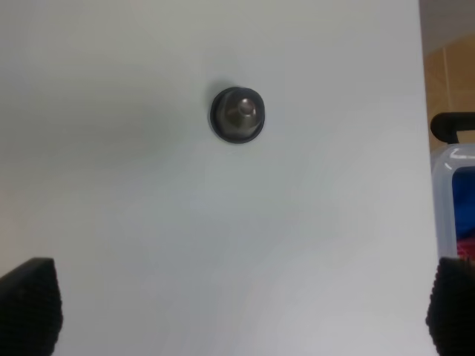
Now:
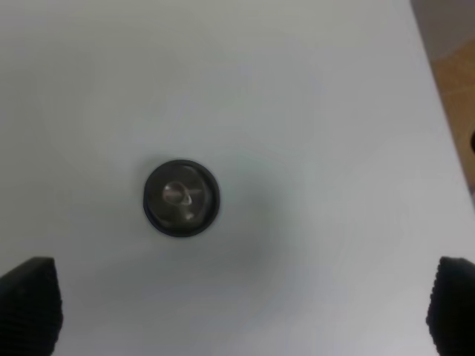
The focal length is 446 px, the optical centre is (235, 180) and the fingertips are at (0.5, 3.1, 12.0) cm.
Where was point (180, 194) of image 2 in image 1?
[251, 108]
